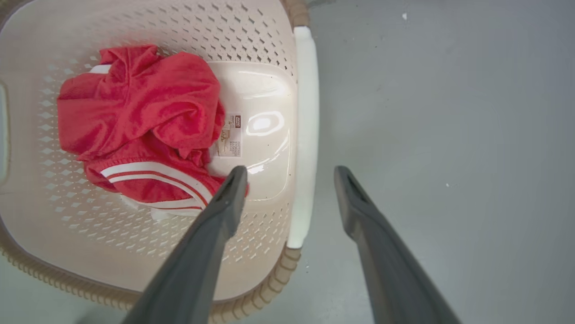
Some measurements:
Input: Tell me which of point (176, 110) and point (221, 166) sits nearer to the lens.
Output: Point (176, 110).
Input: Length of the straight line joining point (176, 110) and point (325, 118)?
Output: 0.167 m.
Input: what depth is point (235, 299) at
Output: 0.144 m.
